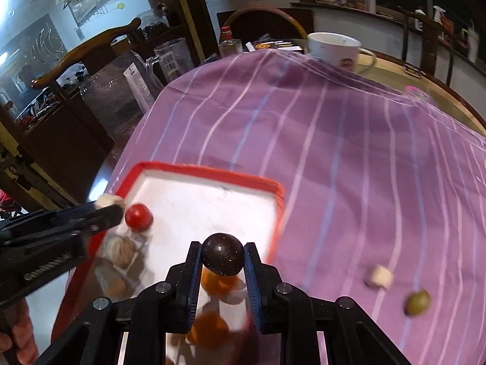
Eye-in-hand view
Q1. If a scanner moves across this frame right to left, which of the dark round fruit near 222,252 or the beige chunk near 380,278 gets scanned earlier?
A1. the beige chunk

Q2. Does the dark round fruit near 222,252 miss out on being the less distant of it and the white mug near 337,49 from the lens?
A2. no

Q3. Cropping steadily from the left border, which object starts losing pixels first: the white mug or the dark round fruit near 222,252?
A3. the dark round fruit

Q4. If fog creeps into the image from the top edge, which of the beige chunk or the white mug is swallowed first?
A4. the white mug

